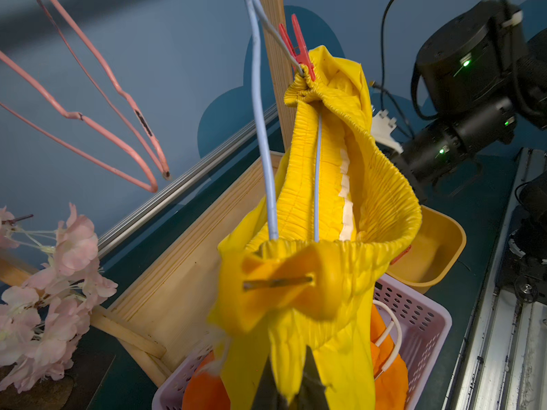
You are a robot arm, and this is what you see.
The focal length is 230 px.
What's the depth to the spot at pixel [464, 143] (inches)?
9 in
What's the depth to the spot at pixel [531, 233] (inches)?
14 in
What's the depth to the spot at pixel [180, 151] (inches)?
26 in
What's the depth to the spot at pixel [343, 190] (inches)?
7 in
What's the depth to the spot at pixel [329, 154] (inches)?
7 in
What's the depth to the spot at pixel [214, 225] (inches)?
23 in
Compute the depth of the spot at pixel [238, 119] in camera coordinates. Answer in inches.
31 in
Between the spot at pixel [180, 151] and the spot at pixel [238, 119], how far is it (inches)?
9 in
